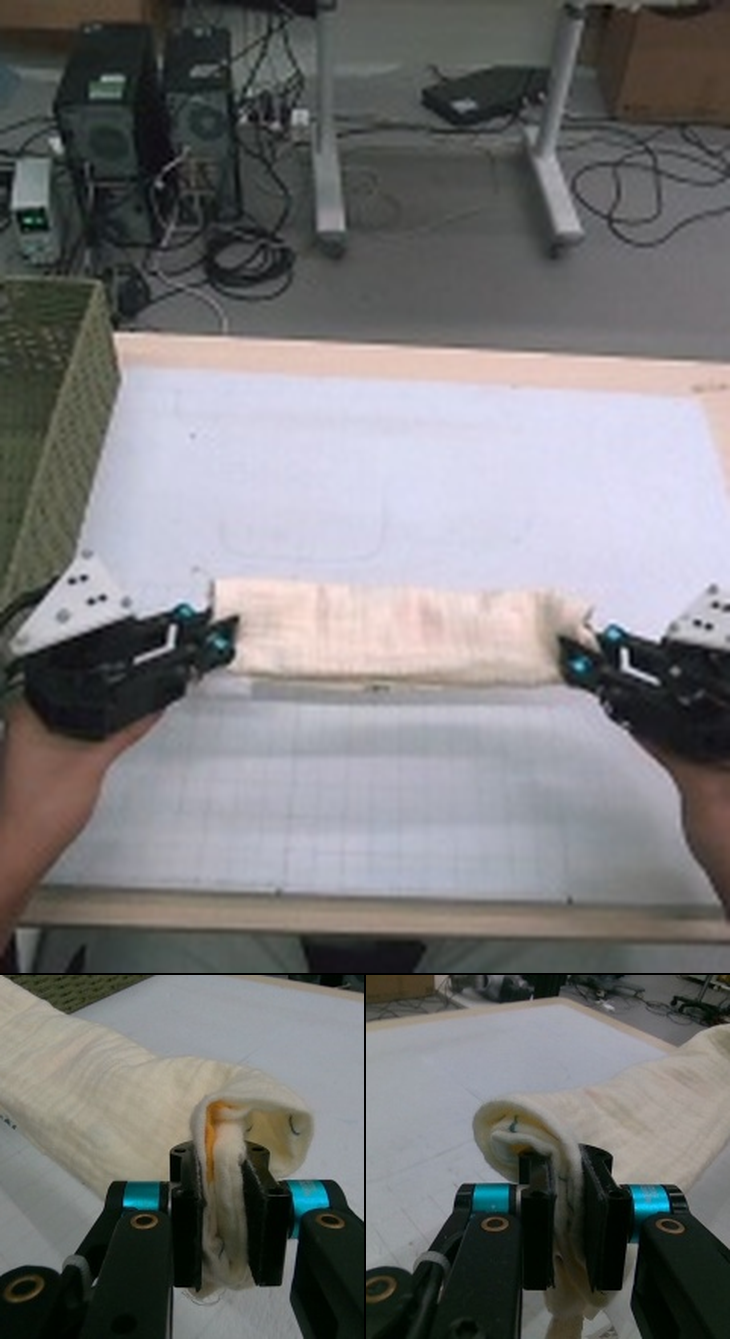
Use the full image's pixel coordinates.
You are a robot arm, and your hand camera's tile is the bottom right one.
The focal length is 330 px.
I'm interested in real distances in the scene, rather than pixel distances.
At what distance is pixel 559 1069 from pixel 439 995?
2253 mm

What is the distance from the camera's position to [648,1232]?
70 millimetres

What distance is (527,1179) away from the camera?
106 millimetres

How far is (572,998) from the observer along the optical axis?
288.2 centimetres

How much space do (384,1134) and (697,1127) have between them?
0.219m

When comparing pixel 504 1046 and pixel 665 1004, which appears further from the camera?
pixel 665 1004

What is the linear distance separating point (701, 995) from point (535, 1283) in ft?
12.791

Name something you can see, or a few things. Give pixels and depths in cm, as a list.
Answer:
- cloth (654, 1112): 18.0 cm

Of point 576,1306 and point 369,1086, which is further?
point 369,1086

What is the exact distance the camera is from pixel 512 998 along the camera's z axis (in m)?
2.235

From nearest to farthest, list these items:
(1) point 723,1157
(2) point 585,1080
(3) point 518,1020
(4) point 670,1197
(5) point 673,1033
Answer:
1. (4) point 670,1197
2. (1) point 723,1157
3. (2) point 585,1080
4. (3) point 518,1020
5. (5) point 673,1033

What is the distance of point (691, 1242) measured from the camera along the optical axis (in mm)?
66

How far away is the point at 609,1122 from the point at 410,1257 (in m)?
0.132

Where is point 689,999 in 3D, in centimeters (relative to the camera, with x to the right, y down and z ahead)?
(135.7, -151.0, 321.5)

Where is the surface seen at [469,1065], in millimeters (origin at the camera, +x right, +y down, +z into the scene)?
(-88, -103, 362)

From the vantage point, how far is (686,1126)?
0.591 ft

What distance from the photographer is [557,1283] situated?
0.324 ft

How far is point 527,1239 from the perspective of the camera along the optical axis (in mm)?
80
